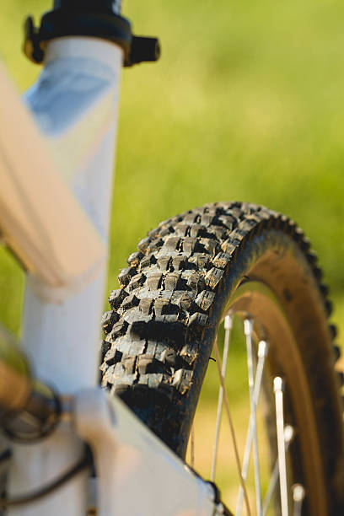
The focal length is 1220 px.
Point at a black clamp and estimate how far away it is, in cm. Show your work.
Location: (88, 28)
Opposite edges: (25, 26), (158, 43)
Size in pixels = √((158 − 25)² + (43 − 26)²) = 134 px
Real size ≈ 5.6 cm
Distance = focal length × real size ÷ size in pixels = 1220 × 5.6 ÷ 134 = 51.0 cm
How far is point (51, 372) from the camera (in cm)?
47.5
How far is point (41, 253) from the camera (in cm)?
46.5
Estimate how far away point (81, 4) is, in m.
0.505
